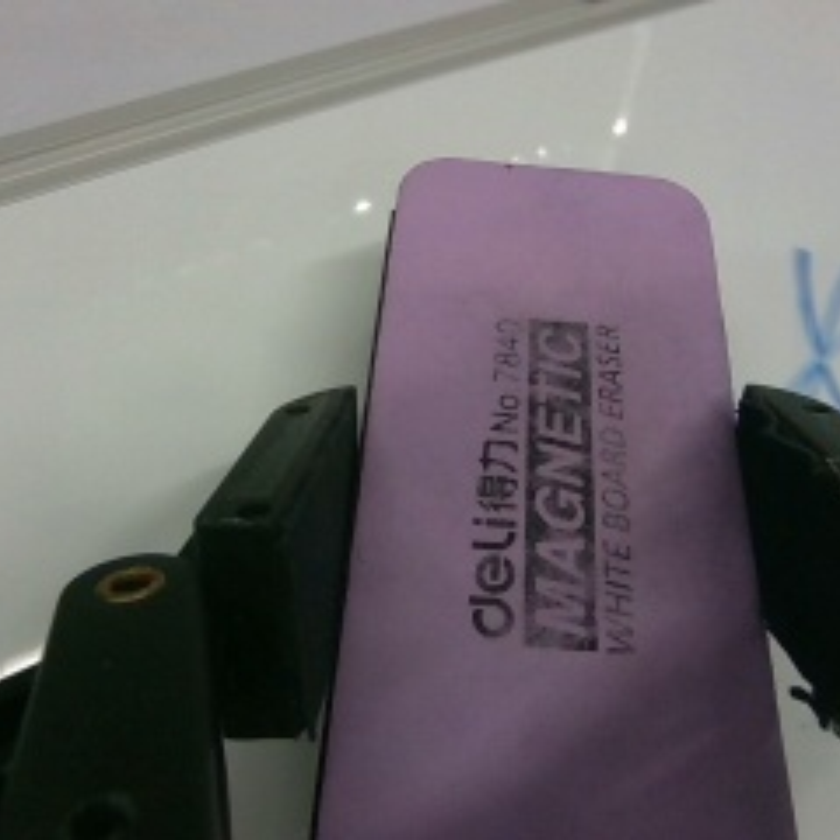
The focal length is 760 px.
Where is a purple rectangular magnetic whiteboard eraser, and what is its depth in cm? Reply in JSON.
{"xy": [554, 691], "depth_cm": 7.7}
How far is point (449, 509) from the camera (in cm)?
8.5
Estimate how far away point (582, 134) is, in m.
0.173
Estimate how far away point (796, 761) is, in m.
0.113
